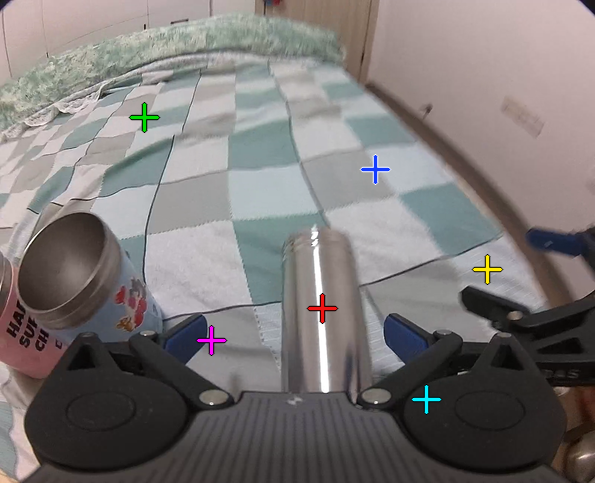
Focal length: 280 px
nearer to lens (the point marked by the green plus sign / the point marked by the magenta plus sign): point marked by the magenta plus sign
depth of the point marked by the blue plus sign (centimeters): 35.1
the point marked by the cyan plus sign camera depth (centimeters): 5.4
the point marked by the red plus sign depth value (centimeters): 18.1
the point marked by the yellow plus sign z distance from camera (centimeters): 24.5
